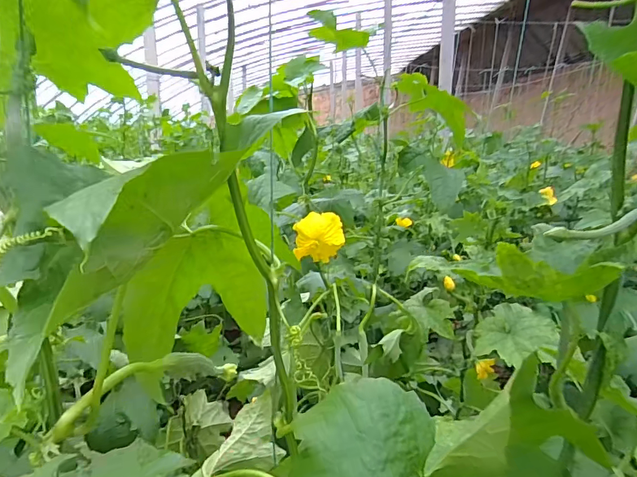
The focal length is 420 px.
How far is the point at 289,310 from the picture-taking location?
954 mm

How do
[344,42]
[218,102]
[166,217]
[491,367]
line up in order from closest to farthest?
[166,217]
[218,102]
[344,42]
[491,367]

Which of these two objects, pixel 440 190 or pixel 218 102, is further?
pixel 440 190

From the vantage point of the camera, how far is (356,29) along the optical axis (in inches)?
29.16

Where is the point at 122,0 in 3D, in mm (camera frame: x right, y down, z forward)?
(-134, -163, 285)

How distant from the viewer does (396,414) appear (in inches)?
9.17

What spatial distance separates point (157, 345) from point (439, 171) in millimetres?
582

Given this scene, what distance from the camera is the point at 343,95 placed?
31.08 inches

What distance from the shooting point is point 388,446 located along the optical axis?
0.719 ft

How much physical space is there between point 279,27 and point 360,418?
0.719 m

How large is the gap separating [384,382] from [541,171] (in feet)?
9.109

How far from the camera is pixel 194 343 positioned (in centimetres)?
99.8

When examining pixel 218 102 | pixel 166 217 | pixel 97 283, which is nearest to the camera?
pixel 97 283

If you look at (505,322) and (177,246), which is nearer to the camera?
(177,246)

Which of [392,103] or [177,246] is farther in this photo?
[392,103]

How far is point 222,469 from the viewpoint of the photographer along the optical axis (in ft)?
1.462

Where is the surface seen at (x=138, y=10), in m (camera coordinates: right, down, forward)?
(-0.126, -0.160, 0.293)

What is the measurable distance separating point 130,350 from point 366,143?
613 mm

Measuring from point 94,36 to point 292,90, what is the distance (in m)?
0.514

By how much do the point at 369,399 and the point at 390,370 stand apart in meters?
0.638

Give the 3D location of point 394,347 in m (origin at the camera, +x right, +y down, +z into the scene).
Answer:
(0.141, 0.203, 0.776)

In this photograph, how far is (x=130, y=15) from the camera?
29.3 centimetres

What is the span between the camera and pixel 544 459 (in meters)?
0.296
